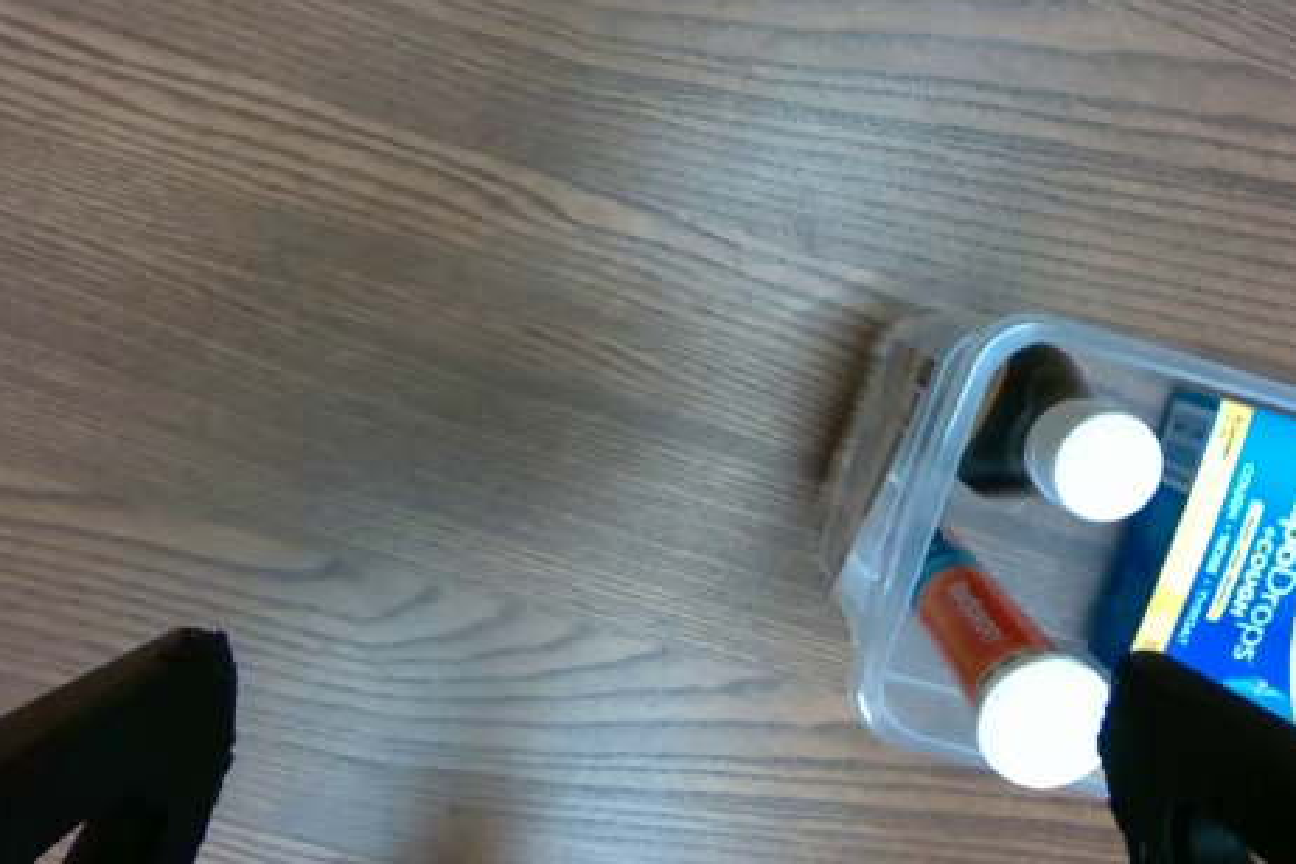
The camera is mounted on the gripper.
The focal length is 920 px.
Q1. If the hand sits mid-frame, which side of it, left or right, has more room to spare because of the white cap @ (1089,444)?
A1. left

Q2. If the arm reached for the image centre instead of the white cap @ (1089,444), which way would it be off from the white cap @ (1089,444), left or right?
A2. left

